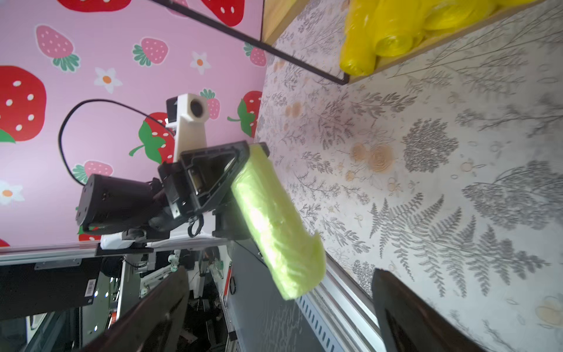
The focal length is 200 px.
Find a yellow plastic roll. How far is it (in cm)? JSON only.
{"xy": [292, 251], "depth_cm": 17.0}
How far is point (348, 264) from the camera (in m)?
0.324
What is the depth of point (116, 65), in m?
0.556
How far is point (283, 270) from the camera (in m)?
0.166
